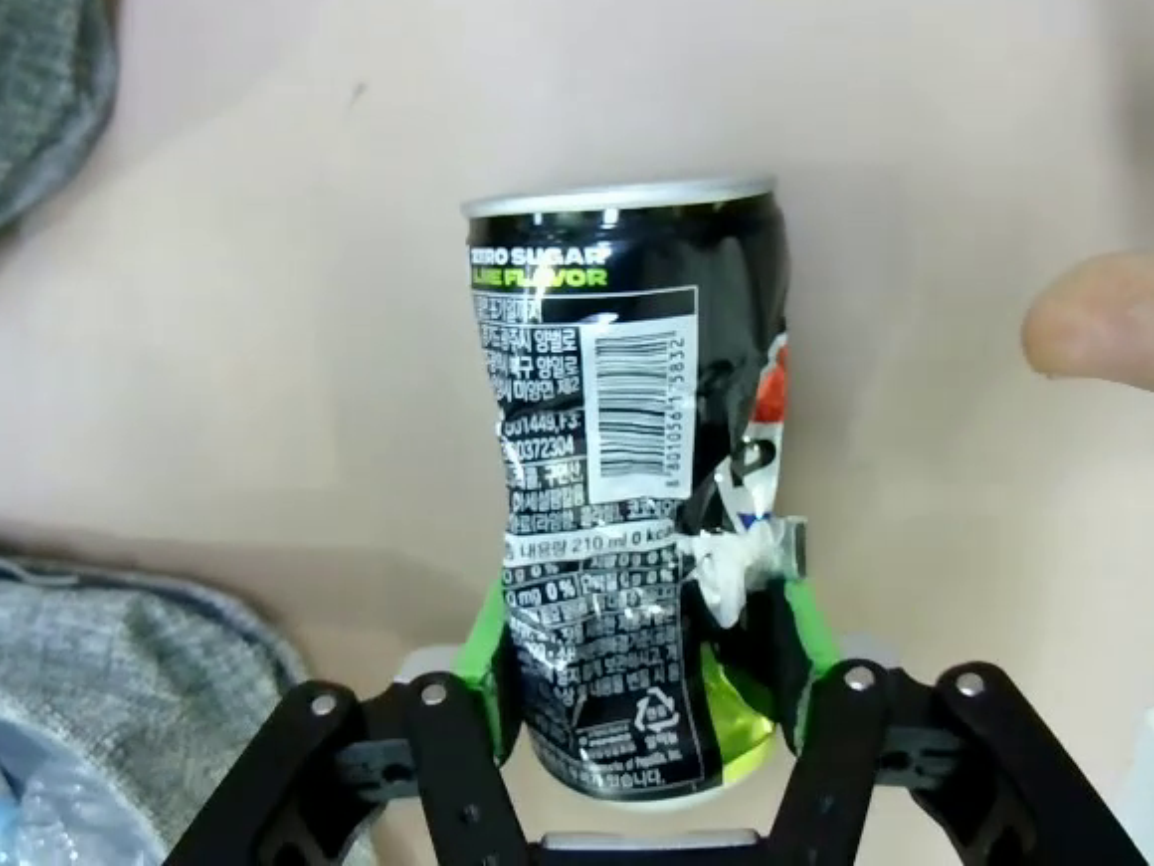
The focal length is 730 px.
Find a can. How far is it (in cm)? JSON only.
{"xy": [629, 303], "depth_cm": 9.7}
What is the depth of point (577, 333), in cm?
9.8
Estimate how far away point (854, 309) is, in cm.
13.7
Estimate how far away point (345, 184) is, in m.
0.14
